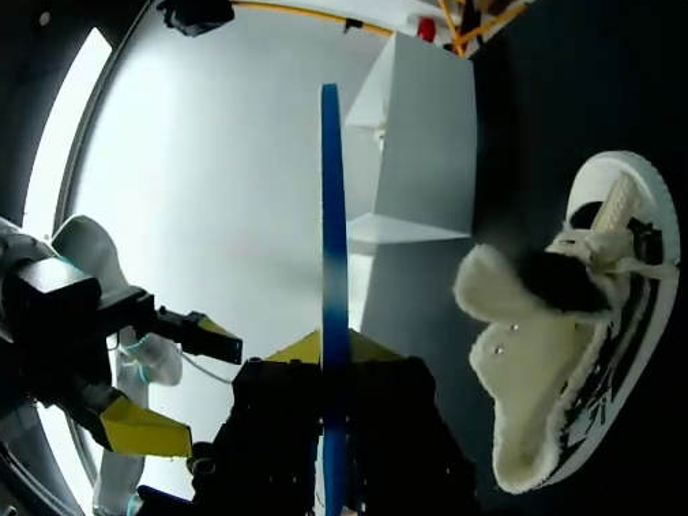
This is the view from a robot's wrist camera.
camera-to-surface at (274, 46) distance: 1.43 m
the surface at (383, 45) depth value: 1.58 m
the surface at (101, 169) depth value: 1.24 m
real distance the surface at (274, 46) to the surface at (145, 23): 1.09 m
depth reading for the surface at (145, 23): 1.16 m
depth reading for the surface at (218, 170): 1.43 m
